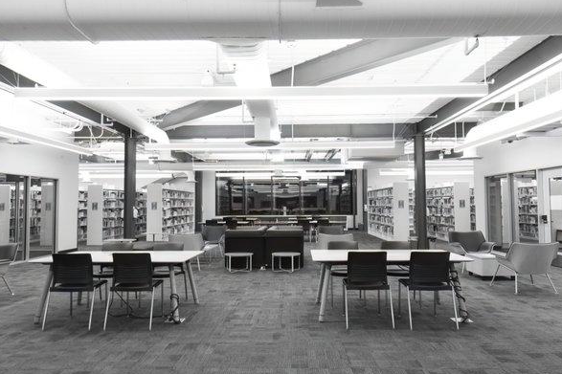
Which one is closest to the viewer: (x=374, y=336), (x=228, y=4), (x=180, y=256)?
(x=228, y=4)

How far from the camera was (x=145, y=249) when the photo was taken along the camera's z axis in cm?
650

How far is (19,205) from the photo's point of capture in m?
9.63

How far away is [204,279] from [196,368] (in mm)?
4044

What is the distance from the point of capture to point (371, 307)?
5367 millimetres

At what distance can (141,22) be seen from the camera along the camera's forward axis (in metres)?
2.77

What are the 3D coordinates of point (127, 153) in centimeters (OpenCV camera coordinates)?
(-342, -75, 918)

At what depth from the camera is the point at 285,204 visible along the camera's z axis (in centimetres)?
2138

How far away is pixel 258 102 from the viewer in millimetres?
6154

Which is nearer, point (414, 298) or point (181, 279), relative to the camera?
point (414, 298)

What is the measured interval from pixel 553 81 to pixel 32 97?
7.79 m

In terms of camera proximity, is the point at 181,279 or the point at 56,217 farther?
the point at 56,217

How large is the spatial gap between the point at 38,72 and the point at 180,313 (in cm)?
326

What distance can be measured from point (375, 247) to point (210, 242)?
5048 millimetres

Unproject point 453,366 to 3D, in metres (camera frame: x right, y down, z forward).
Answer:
(1.43, 1.50, 3.43)

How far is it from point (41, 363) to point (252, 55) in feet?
10.7

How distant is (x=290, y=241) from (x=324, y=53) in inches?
170

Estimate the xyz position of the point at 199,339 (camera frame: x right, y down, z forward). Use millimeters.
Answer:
(-821, 1536, 4157)

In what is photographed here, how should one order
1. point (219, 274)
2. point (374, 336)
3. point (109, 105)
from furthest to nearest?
point (219, 274) → point (109, 105) → point (374, 336)

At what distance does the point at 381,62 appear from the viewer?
509cm

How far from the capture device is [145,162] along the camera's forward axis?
15938 mm

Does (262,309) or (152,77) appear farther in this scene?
(152,77)

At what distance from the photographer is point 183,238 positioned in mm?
8210
